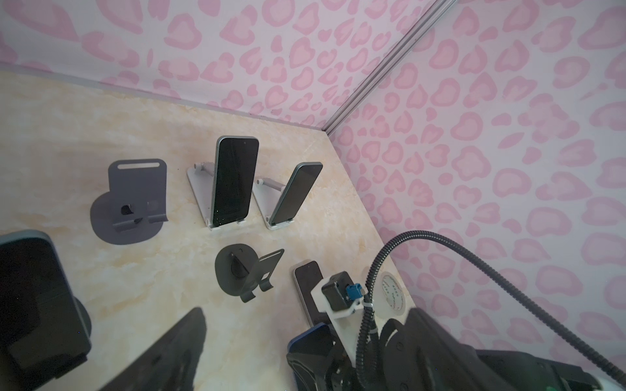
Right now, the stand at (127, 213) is 0.288 m from the gripper tips.
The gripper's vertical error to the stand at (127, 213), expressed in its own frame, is 0.056 m down.
